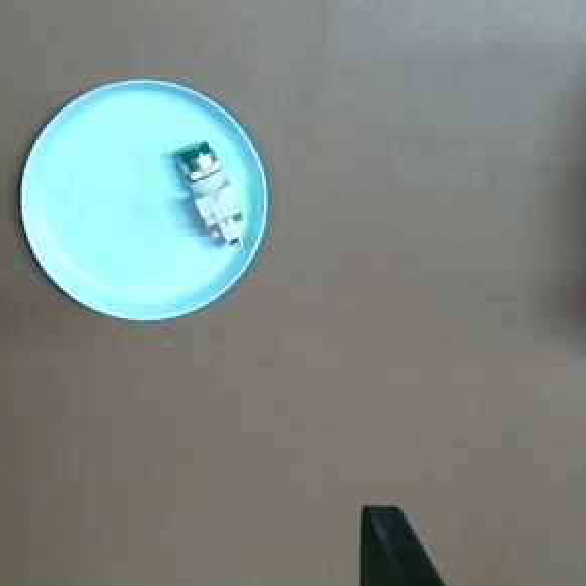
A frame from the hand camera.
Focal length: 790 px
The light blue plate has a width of 18.5 cm.
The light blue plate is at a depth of 60.6 cm.
